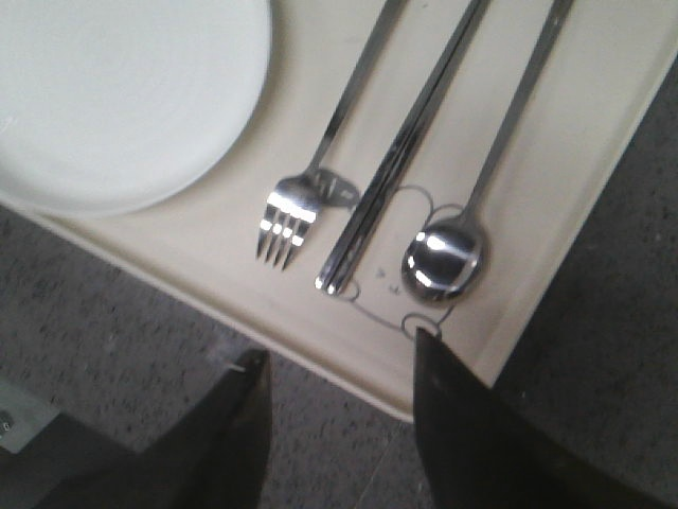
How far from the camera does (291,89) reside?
0.873ft

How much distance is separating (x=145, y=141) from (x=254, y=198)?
0.064 m

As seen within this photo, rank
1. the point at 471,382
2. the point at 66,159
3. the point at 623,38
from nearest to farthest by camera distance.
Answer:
the point at 471,382 → the point at 623,38 → the point at 66,159

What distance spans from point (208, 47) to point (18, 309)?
0.170m

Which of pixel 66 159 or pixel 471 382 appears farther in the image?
pixel 66 159

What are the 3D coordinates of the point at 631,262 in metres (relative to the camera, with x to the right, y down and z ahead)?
(0.144, 0.010, 0.255)

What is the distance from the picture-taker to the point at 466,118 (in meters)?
0.260

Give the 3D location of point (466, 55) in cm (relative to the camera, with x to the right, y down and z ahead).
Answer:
(6.5, -9.2, 26.0)

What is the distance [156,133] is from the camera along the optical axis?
269mm

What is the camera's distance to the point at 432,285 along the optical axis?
25.7 cm

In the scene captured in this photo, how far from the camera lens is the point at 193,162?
263 mm

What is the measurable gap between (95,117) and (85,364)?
0.129 meters

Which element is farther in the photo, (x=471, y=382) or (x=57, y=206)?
(x=57, y=206)

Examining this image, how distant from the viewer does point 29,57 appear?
0.904 feet

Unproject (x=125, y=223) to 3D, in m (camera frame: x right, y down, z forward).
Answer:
(-0.109, -0.010, 0.272)

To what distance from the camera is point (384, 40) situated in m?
0.263

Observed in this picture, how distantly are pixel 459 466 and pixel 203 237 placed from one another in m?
0.209

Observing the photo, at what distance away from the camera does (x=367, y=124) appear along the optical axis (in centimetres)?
26.3

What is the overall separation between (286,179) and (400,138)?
0.201 ft

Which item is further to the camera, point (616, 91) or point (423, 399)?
point (616, 91)

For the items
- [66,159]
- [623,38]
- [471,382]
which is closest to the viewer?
[471,382]

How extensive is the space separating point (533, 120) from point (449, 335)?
0.113 meters

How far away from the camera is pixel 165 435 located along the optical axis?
0.262 feet
